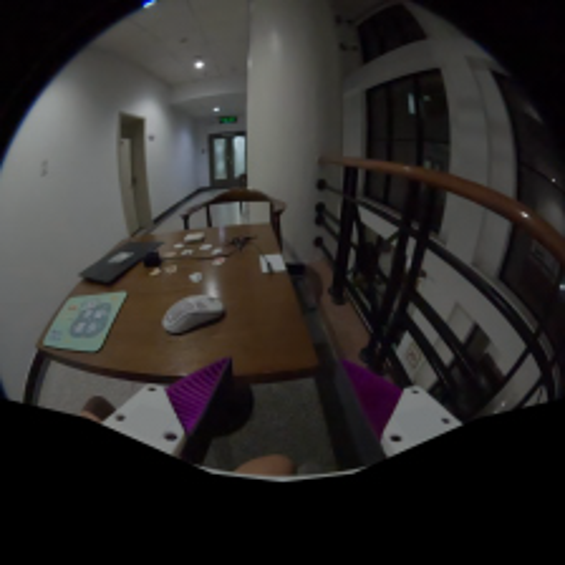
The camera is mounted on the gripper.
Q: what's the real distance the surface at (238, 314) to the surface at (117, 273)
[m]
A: 0.435
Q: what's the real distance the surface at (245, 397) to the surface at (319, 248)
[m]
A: 1.354
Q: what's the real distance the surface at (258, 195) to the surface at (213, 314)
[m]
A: 1.263
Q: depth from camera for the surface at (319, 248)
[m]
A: 1.901
